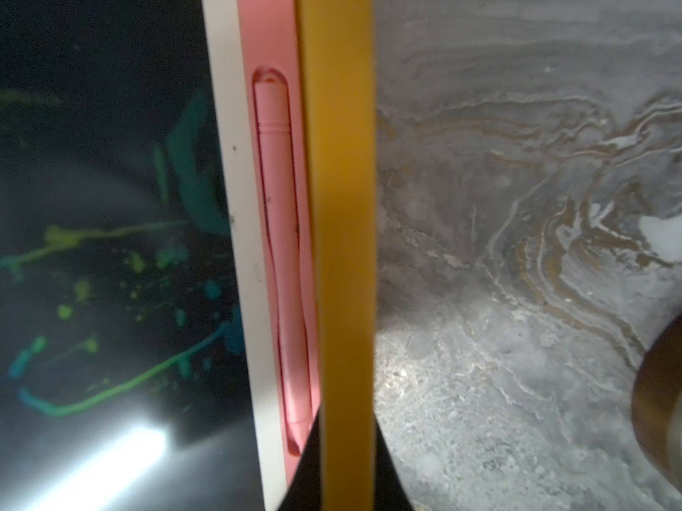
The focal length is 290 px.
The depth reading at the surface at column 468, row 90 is 3.6 inches.
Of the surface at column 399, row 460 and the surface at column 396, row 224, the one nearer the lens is the surface at column 396, row 224.
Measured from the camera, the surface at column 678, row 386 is 4.0 inches away.
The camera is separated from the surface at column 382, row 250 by 4.2 inches.
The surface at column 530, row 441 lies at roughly 4.7 inches from the camera.
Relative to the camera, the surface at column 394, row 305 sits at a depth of 4.4 inches.
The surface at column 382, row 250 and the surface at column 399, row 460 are 3.5 inches apart.
